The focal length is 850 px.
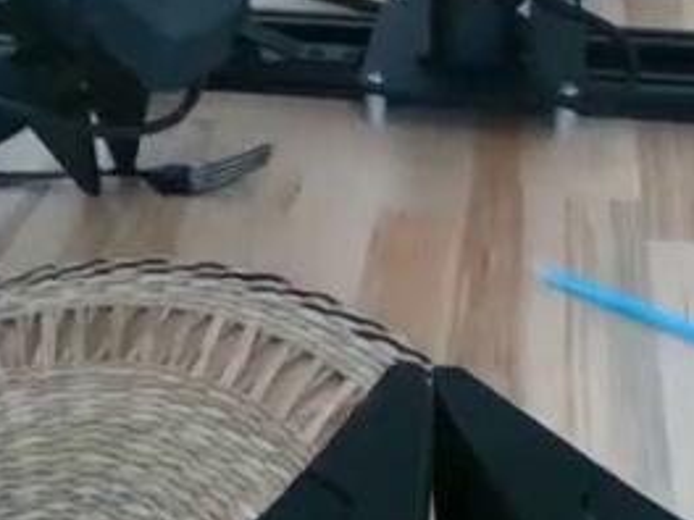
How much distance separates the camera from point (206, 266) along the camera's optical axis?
0.391 metres

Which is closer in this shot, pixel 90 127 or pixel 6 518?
pixel 6 518

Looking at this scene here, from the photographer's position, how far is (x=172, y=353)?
35.1cm

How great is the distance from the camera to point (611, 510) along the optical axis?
0.218 ft

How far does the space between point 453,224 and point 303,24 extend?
202 millimetres

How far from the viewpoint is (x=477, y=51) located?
0.487 metres

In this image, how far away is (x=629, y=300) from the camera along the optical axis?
37.4cm

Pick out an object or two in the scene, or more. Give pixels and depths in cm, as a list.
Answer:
- fork [195,174]: 44.5 cm

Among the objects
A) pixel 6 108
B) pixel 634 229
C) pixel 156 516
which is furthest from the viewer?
pixel 634 229

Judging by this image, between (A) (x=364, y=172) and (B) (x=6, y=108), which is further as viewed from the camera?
(A) (x=364, y=172)

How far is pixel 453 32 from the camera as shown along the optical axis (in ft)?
1.588

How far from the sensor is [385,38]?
514mm

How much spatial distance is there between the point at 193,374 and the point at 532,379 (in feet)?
0.450

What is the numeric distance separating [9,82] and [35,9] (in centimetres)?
3.3

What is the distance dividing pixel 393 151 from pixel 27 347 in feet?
0.713

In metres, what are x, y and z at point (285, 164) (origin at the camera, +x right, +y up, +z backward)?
(-0.034, 0.052, -0.462)

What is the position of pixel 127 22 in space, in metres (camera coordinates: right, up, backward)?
(-0.089, 0.096, -0.342)

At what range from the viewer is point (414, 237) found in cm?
41.3
